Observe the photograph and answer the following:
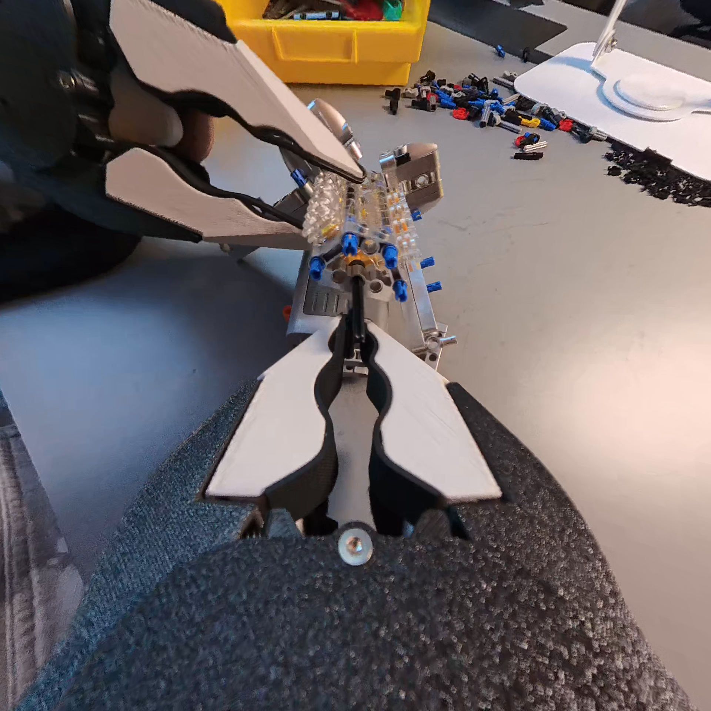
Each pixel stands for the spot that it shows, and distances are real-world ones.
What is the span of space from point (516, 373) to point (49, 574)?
27.3 cm

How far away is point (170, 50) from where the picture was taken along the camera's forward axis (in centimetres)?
10.9

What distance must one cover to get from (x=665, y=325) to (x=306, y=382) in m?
0.244

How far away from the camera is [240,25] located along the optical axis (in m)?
0.277

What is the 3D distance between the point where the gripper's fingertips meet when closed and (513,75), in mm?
378

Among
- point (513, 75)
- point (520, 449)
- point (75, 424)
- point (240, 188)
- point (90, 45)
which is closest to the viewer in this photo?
point (520, 449)

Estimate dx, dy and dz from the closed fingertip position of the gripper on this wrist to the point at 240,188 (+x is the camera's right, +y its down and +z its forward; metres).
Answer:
(-0.100, -0.130, 0.105)

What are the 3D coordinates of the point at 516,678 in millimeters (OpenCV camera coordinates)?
(21, 42, 39)

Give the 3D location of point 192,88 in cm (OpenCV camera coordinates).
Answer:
(-6.3, -10.3, 11.5)

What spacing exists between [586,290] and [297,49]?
34.5 centimetres

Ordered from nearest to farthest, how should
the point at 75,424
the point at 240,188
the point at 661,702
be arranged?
the point at 661,702 → the point at 75,424 → the point at 240,188

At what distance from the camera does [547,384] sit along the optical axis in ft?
0.590

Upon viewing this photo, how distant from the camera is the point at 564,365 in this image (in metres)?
0.185

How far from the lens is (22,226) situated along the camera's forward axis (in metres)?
0.214

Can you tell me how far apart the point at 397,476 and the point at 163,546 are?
0.048 m

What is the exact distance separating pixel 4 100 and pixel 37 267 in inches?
4.93

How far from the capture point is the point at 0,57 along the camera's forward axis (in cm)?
10.5

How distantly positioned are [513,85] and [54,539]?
1.753ft

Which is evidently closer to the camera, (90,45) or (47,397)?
(90,45)

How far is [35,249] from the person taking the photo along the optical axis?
200 millimetres

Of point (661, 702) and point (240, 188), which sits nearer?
point (661, 702)

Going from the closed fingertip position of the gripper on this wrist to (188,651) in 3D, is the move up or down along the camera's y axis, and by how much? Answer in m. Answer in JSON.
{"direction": "down", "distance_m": 0.055}

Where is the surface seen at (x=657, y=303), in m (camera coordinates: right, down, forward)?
(0.206, -0.035, 0.204)

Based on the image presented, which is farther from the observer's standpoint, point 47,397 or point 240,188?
point 240,188

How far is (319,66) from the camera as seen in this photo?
1.005 feet

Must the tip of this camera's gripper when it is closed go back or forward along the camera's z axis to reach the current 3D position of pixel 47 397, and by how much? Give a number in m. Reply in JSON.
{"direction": "forward", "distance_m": 0.024}

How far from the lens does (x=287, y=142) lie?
0.419 feet
